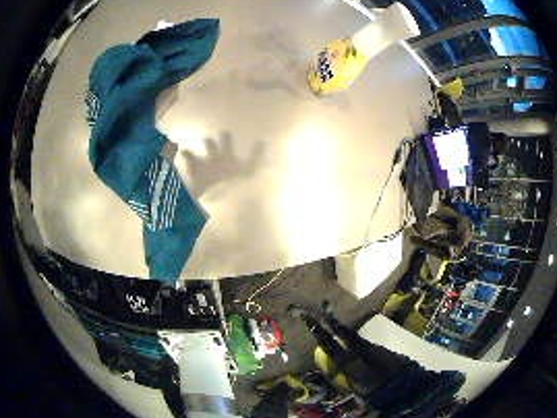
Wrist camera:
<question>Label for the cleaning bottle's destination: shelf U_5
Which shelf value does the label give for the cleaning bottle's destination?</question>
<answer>U_5</answer>
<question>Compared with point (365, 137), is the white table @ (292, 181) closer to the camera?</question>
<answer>Yes.</answer>
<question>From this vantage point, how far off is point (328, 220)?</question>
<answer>About 0.357 meters.</answer>
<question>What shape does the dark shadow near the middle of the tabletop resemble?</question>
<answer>The shadow resembles an open hand with spread fingers.</answer>
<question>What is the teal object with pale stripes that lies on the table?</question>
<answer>A striped teal cloth.</answer>
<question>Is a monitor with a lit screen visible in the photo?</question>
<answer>Yes, a monitor with a lit screen is visible.</answer>
